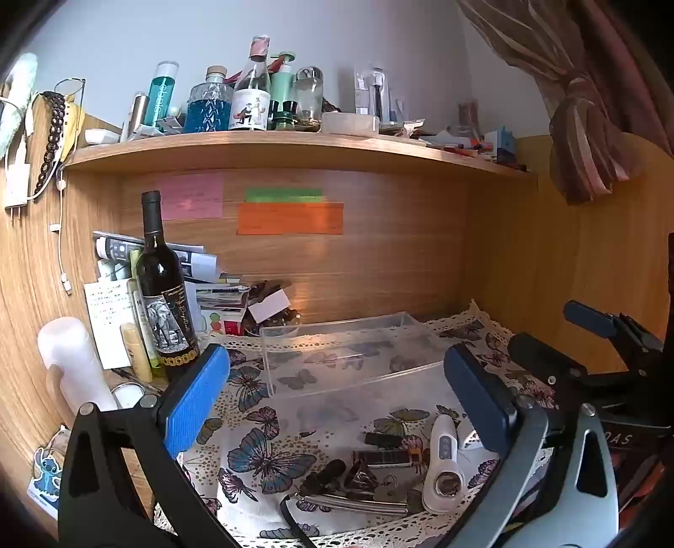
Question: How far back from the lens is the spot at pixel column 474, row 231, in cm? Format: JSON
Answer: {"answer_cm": 54.1}

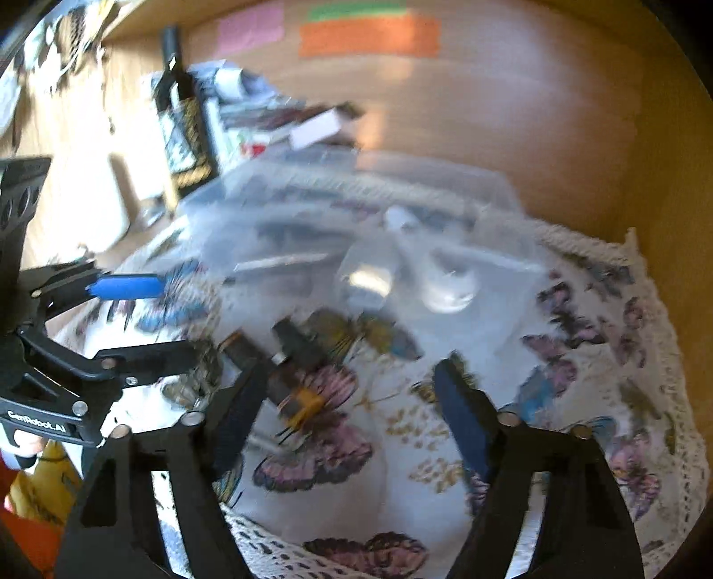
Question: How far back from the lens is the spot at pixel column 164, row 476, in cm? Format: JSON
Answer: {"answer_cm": 9.8}

